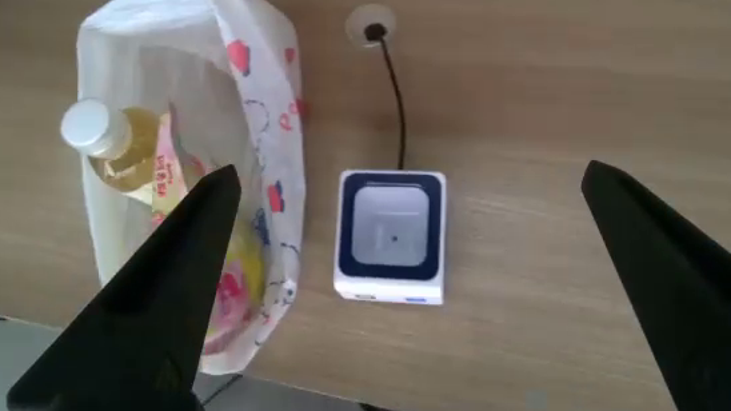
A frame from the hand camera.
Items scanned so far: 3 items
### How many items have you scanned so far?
3 items

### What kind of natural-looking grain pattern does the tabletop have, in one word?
Wood

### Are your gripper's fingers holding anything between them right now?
No, nothing.

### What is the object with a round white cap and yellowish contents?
It is a bottle.

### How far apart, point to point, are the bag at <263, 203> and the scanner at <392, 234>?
Straight line: 12.7 centimeters.

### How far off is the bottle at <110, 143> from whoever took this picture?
Maybe 32.0 centimeters.

